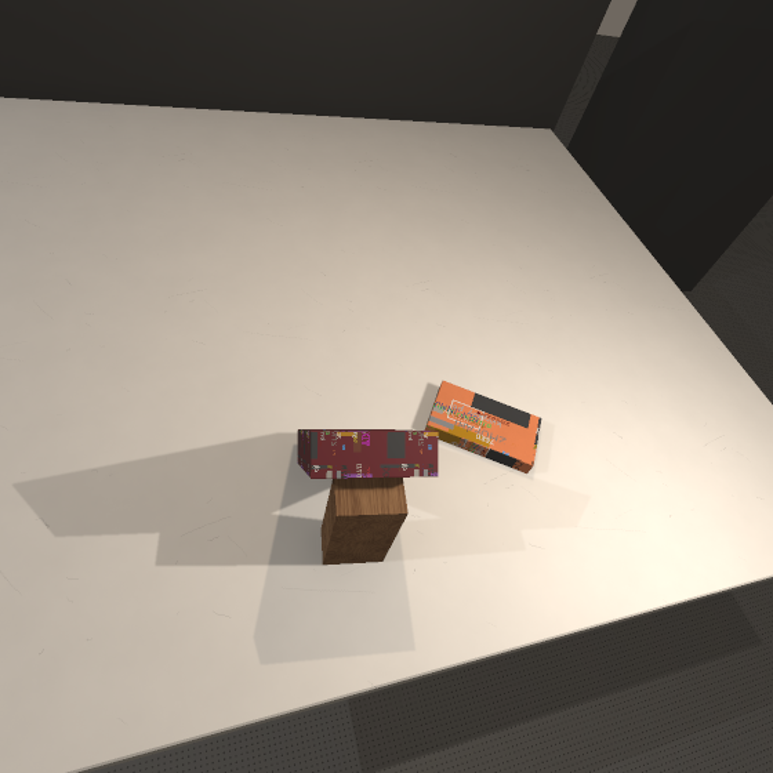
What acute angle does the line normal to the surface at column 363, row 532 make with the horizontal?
roughly 0 degrees
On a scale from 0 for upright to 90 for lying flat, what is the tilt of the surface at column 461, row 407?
roughly 90 degrees
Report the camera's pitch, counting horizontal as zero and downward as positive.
roughly 51 degrees
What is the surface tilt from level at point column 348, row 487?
roughly 0 degrees
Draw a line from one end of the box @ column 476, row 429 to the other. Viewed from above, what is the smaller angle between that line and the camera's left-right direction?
roughly 18 degrees
